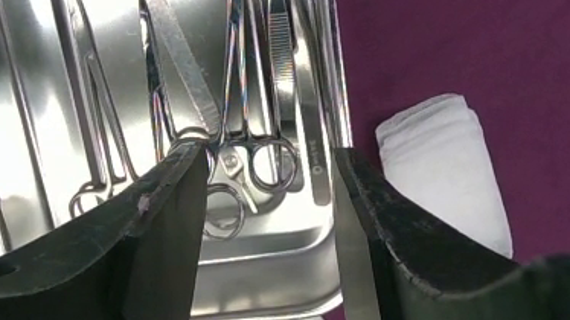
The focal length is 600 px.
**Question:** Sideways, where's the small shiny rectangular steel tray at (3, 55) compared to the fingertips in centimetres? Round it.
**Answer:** 13 to the left

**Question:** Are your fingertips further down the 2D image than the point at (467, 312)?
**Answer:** no

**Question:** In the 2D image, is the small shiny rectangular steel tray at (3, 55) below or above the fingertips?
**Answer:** above

